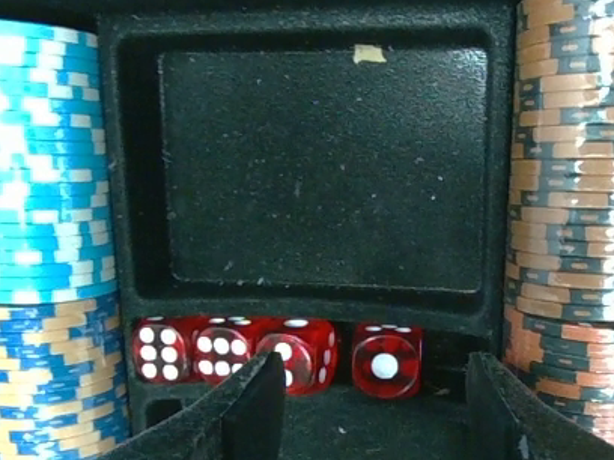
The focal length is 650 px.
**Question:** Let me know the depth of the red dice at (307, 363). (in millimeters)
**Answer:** Around 169 millimeters.

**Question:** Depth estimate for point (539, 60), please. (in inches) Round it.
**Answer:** Around 5 inches.

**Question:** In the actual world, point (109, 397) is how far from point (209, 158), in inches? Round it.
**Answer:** Around 3 inches.

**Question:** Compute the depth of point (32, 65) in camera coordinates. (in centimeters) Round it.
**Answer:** Around 17 centimeters.

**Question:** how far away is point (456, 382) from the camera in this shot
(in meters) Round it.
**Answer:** Around 0.17 meters.

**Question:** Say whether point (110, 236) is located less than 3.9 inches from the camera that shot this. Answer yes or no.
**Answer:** No.

